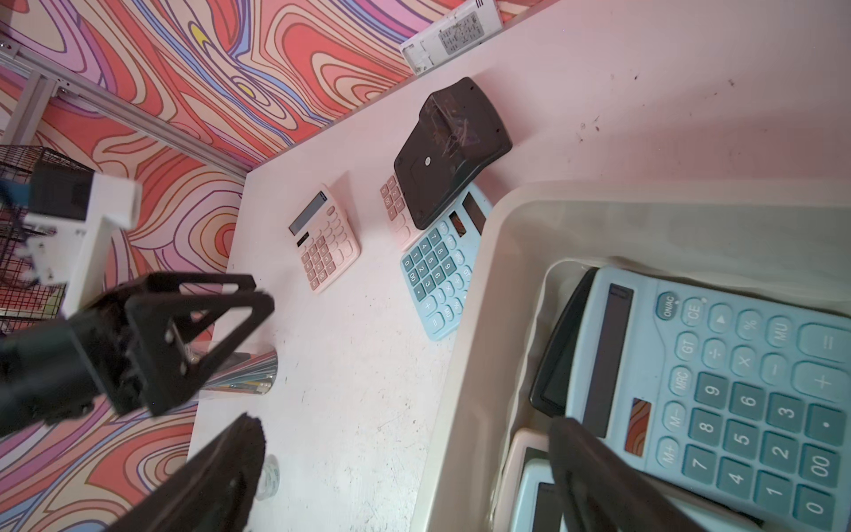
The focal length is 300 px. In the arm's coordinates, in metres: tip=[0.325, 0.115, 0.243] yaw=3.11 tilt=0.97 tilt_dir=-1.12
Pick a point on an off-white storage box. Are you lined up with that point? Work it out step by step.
Off-white storage box: at (464, 368)
Where the gripper would land if lowered straight down: (541, 405)
Offset right in the picture ≈ -0.022 m
Offset up in the picture ≈ 0.022 m
Picture right, in the arm's axes = (cos(yaw), sin(yaw)) = (cos(3.11), sin(3.11)) = (-1.000, 0.032)
Picture up, in the arm's axes = (-sin(yaw), cos(yaw)) = (-0.032, -1.000)
Move = offset right * picture right + offset up * picture up = -0.022 * (-1.000, 0.032) + 0.022 * (-0.032, -1.000) = (0.021, -0.023) m
New position = tip + move = (0.325, 0.115) + (0.021, -0.023) = (0.346, 0.092) m
Length of the move = sqrt(0.021^2 + (-0.023)^2) = 0.031 m
Lined up (within 0.02 m)? 0.031 >= 0.02, so no
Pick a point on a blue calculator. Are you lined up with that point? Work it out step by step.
Blue calculator: at (438, 267)
Where the gripper would land if lowered straight down: (541, 405)
Offset right in the picture ≈ -0.104 m
Offset up in the picture ≈ 0.138 m
Picture right, in the arm's axes = (cos(yaw), sin(yaw)) = (cos(3.11), sin(3.11)) = (-1.000, 0.032)
Picture up, in the arm's axes = (-sin(yaw), cos(yaw)) = (-0.032, -1.000)
Move = offset right * picture right + offset up * picture up = -0.104 * (-1.000, 0.032) + 0.138 * (-0.032, -1.000) = (0.100, -0.141) m
New position = tip + move = (0.325, 0.115) + (0.100, -0.141) = (0.425, -0.026) m
Length of the move = sqrt(0.100^2 + (-0.141)^2) = 0.173 m
Lined up (within 0.02 m)? 0.173 >= 0.02, so no
